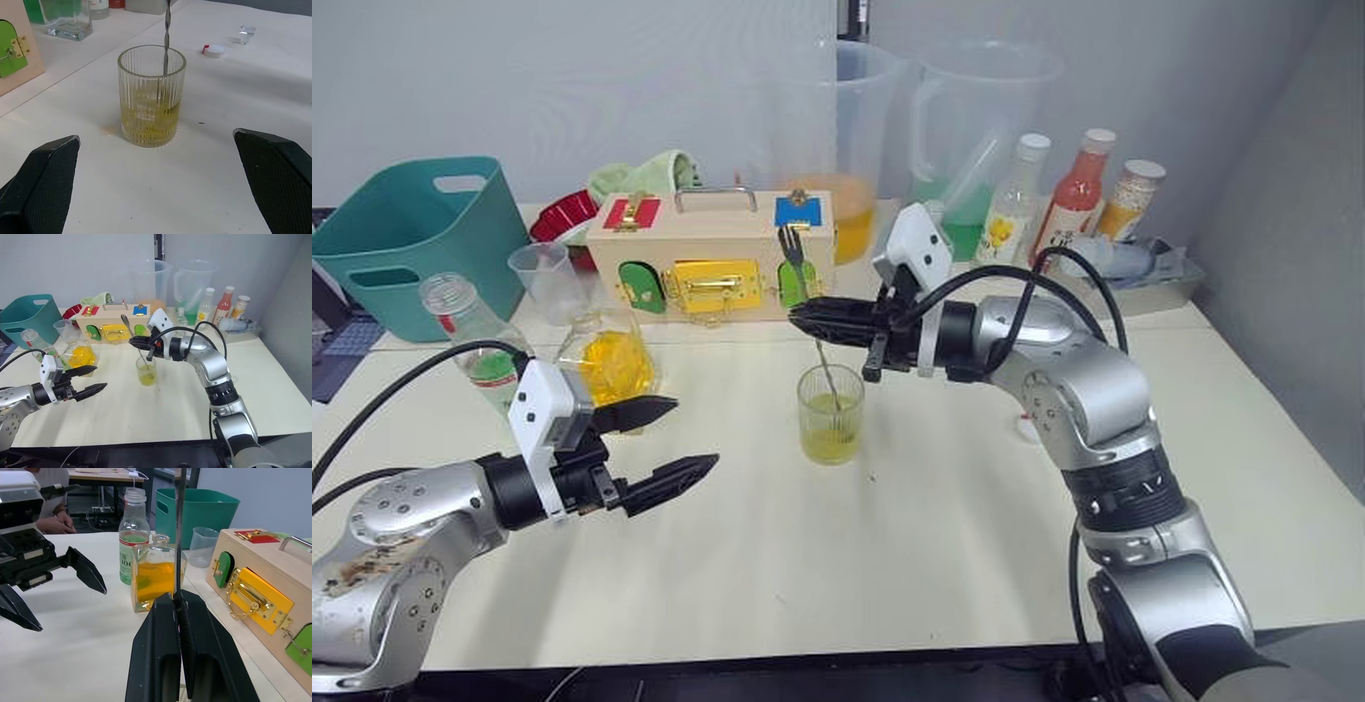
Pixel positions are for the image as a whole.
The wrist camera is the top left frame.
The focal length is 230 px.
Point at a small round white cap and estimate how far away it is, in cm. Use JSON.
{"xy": [213, 50], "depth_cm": 41.4}
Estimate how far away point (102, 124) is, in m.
0.29
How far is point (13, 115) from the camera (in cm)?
30.7
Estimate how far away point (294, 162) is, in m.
0.07
